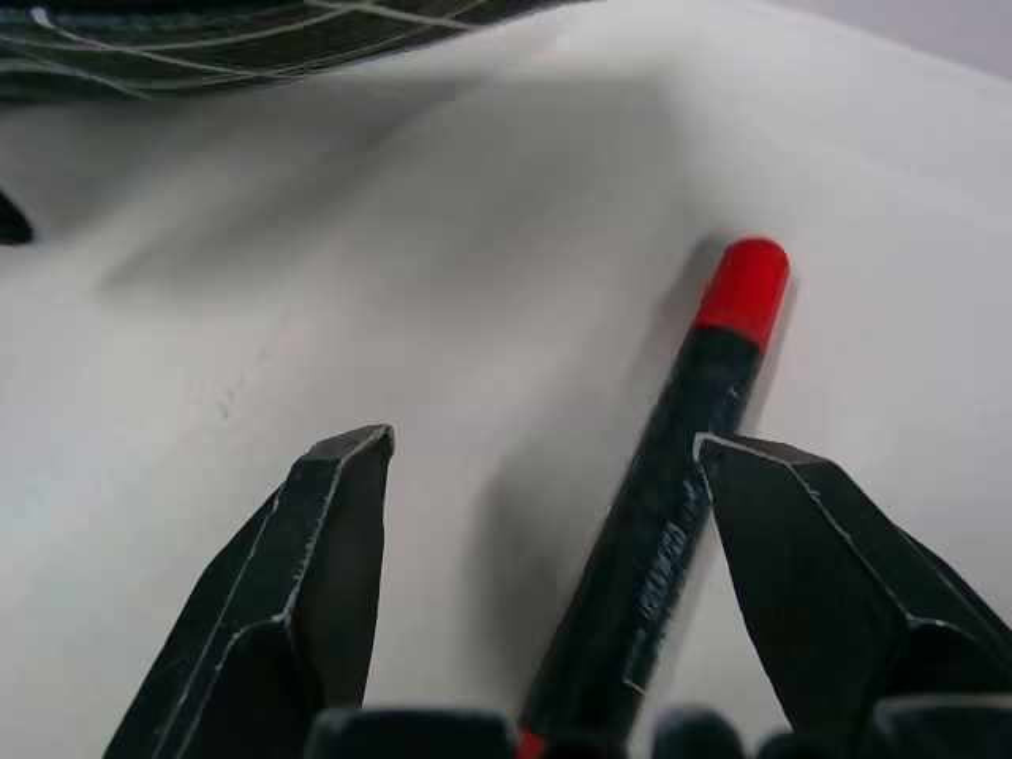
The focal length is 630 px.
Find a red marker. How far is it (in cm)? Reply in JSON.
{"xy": [664, 521], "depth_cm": 12.4}
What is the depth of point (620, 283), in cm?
17.1
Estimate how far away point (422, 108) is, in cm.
20.3
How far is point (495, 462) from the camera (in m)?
0.14
